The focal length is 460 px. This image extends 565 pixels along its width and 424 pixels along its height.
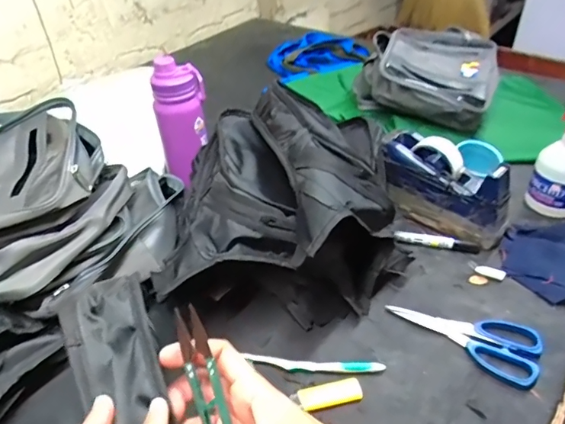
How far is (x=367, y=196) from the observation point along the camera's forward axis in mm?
533

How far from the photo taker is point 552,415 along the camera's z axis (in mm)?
481

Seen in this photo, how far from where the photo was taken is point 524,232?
682 millimetres

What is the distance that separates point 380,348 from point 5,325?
1.390ft

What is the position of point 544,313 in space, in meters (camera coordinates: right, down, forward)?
(0.335, 0.129, 0.584)

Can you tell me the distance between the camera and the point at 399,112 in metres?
0.908

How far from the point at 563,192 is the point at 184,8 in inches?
46.05

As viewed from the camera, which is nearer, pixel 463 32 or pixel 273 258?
pixel 273 258

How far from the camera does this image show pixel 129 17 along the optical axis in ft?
4.176

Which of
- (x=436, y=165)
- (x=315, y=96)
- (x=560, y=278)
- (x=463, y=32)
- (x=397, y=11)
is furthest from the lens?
(x=397, y=11)

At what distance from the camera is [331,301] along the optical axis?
0.571 meters

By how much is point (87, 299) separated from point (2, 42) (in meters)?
0.988

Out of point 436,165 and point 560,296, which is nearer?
point 560,296

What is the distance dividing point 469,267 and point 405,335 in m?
0.158

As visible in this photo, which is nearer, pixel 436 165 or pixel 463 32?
pixel 436 165

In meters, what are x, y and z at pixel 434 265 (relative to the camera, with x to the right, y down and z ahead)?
(0.220, 0.076, 0.659)

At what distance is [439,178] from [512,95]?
463 mm

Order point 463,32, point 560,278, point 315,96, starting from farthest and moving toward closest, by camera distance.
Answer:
point 315,96
point 463,32
point 560,278

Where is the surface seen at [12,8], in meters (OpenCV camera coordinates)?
(-0.619, -0.468, 1.049)

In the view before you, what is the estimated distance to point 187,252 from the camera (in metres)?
0.530

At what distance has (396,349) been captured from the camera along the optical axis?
1.806ft

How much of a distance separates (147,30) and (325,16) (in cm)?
77.7

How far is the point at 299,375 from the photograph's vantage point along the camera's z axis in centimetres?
52.8
